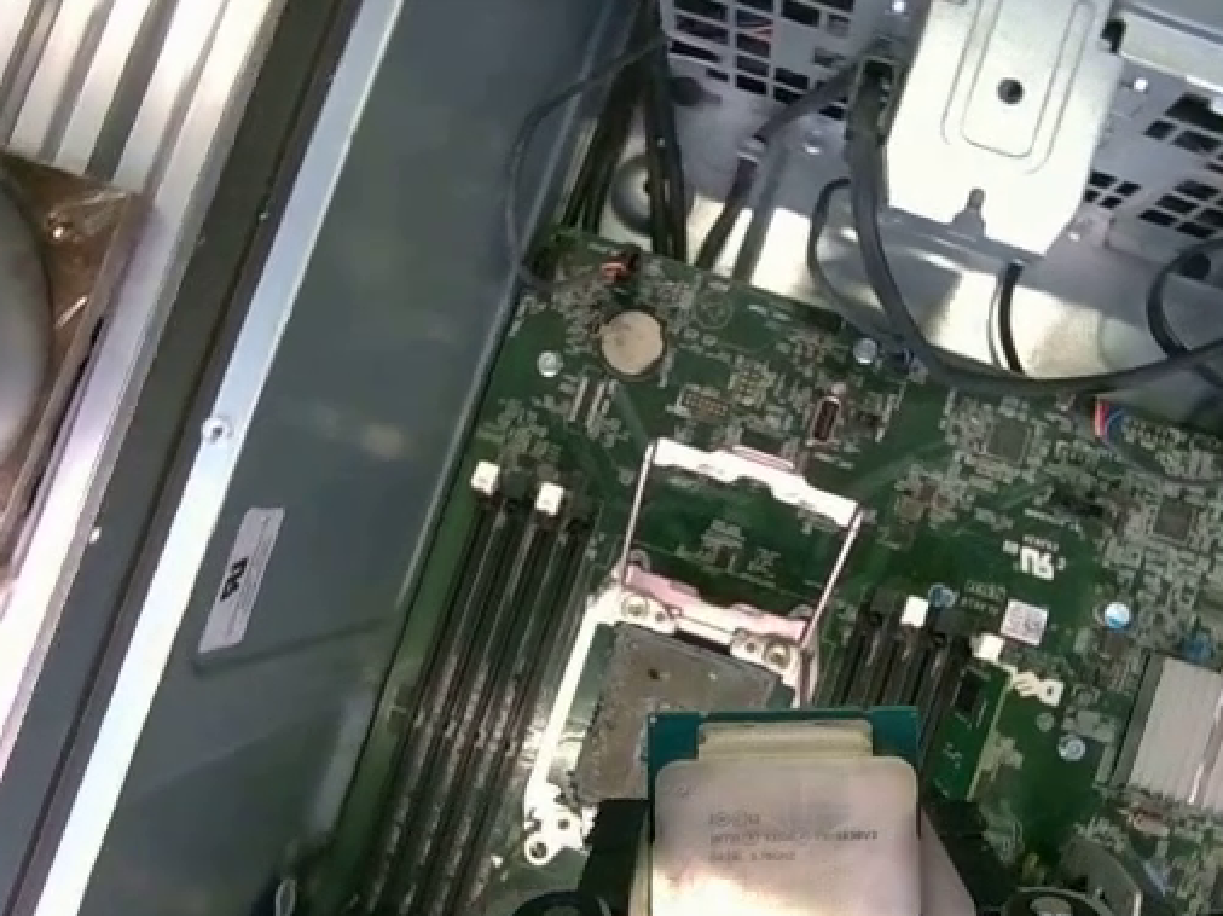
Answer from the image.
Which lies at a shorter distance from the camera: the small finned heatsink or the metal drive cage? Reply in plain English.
The metal drive cage is nearer the lens.
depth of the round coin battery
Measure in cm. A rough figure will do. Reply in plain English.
The round coin battery sits about 30 centimetres away.
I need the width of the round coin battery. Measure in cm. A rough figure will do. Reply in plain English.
Somewhere near 2 centimetres.
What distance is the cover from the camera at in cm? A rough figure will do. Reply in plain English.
Depth: 30 centimetres.
